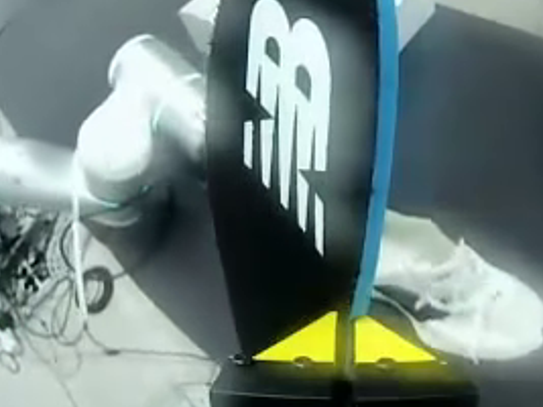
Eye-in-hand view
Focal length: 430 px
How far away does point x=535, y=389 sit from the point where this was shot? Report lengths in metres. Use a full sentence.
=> The scene depth at point x=535, y=389 is 0.390m.
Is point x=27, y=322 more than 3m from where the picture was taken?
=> nope
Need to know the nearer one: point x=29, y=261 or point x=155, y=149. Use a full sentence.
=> Of point x=29, y=261 and point x=155, y=149, the lower depth value goes to point x=155, y=149.
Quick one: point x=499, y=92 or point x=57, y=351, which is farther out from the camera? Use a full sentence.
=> Of the two, point x=57, y=351 and point x=499, y=92, the farther is point x=57, y=351.
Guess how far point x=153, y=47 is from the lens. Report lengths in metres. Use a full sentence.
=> The distance between the lens and point x=153, y=47 is 0.554m.
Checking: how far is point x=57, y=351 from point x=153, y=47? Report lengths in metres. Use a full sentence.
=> Point x=153, y=47 lies at a distance from point x=57, y=351 of about 1.462m.
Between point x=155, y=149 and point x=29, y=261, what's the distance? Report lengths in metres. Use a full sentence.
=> Point x=155, y=149 and point x=29, y=261 sit about 1.558m from each other.
